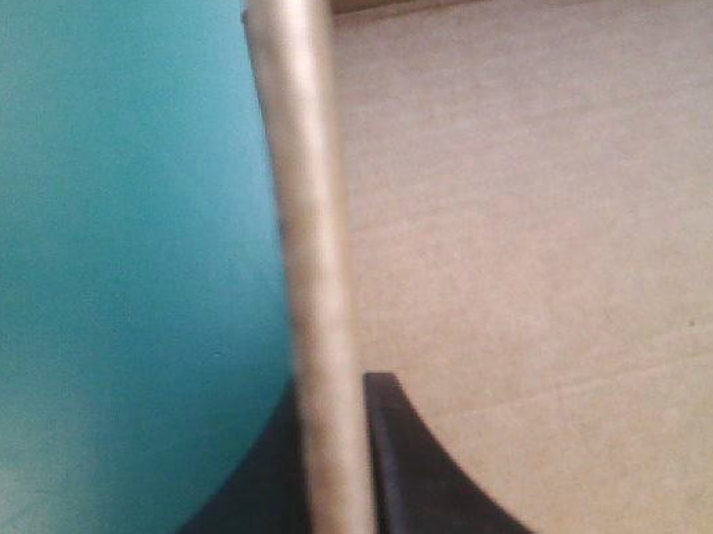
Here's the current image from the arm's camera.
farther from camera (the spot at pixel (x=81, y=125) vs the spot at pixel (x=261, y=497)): The spot at pixel (x=81, y=125).
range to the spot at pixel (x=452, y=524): 7.2 cm.
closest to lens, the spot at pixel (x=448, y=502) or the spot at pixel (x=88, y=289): The spot at pixel (x=448, y=502).
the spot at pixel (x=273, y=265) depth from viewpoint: 32.2 cm.
